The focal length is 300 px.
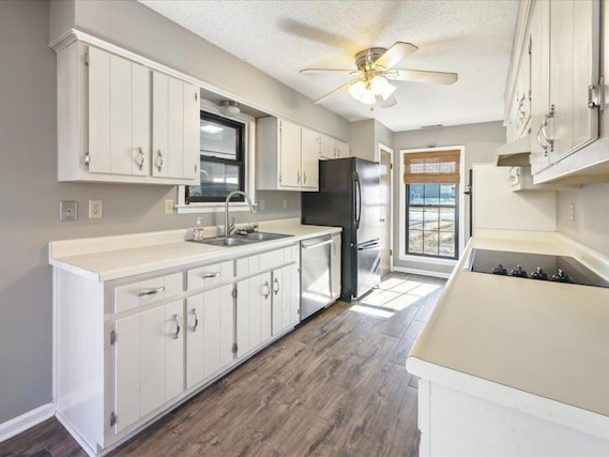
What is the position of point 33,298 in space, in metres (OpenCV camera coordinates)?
(-1.57, 0.40, 1.69)

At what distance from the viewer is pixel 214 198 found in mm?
2826

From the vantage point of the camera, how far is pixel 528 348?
753 mm

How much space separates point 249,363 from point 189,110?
198 centimetres

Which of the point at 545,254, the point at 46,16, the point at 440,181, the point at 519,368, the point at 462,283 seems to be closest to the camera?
the point at 519,368

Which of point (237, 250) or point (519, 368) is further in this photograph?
point (237, 250)

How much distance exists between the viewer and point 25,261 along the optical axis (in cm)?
165

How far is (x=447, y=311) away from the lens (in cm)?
99

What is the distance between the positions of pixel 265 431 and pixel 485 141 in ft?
16.7

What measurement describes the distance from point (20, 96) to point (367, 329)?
3167 mm

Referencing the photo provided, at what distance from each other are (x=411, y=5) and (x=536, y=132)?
138 cm

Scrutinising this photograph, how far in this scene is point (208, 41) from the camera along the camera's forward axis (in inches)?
95.4

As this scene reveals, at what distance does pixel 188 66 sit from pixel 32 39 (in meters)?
0.92

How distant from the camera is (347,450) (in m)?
1.58

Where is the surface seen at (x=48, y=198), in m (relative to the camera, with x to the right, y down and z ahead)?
(-1.51, -0.18, 1.72)

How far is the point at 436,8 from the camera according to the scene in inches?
81.9

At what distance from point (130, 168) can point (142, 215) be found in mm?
449

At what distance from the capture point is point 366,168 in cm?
394

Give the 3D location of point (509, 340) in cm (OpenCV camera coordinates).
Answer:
(52, 29, 79)

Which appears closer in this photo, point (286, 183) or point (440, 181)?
point (286, 183)

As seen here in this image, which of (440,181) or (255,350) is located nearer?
(255,350)

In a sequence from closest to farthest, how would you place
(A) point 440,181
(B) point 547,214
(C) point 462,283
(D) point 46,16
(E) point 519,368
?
(E) point 519,368, (C) point 462,283, (D) point 46,16, (B) point 547,214, (A) point 440,181

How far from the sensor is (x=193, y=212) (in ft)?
8.37
